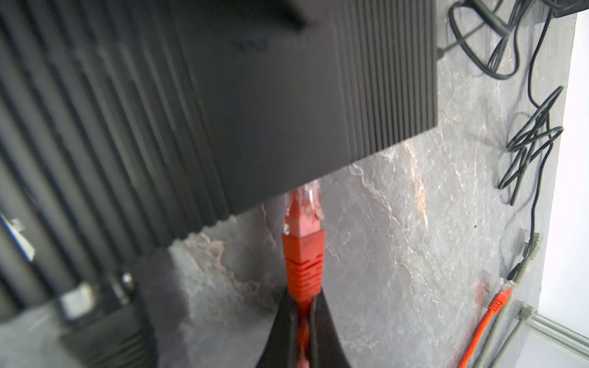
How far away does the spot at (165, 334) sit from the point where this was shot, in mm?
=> The depth is 75 mm.
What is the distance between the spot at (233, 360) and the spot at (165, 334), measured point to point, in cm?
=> I'd say 3.1 cm.
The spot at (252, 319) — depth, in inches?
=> Close to 3.6 in.
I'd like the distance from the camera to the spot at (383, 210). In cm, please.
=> Its depth is about 12.5 cm.
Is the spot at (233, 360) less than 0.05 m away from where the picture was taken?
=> No
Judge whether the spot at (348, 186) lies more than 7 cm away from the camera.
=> Yes
